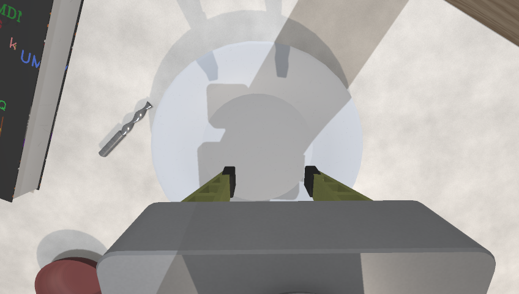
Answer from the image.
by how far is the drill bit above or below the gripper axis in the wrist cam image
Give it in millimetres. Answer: 20 millimeters up
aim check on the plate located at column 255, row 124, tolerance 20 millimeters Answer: no
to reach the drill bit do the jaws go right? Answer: no
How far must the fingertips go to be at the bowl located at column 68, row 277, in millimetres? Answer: around 317 millimeters
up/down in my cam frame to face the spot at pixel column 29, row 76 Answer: up
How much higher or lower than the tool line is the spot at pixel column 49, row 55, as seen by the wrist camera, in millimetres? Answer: 95 millimeters up
